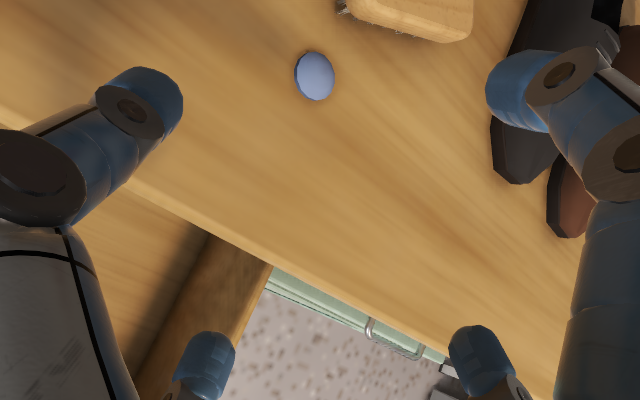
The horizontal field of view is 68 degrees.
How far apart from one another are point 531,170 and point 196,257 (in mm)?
288

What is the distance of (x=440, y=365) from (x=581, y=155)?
1.836 metres

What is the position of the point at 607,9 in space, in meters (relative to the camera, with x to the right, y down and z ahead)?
(0.253, -0.168, 0.415)

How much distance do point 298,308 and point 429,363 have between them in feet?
2.154

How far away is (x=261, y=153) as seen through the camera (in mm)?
252

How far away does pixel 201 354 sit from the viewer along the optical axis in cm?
13.8

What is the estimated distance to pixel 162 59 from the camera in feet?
0.713

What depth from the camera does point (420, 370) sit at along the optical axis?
1.684 m

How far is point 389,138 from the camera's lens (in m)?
0.309

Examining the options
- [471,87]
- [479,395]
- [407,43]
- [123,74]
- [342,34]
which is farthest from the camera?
[471,87]

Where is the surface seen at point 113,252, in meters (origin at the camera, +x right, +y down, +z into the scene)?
(-0.164, 0.042, 0.374)

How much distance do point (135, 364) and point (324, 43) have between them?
0.983 ft

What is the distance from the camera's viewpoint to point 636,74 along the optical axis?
440mm

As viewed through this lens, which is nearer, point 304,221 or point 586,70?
point 586,70

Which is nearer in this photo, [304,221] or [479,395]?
[479,395]

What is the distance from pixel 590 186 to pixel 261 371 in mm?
1320

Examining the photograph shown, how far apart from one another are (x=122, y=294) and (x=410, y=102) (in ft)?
0.885

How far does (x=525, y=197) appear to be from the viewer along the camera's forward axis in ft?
1.360

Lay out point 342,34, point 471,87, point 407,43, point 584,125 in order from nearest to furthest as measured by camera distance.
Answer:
point 584,125 → point 342,34 → point 407,43 → point 471,87

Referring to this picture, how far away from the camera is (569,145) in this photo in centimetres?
7.2

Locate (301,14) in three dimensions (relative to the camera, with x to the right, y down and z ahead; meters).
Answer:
(-0.010, -0.103, 0.261)

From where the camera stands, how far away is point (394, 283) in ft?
1.055
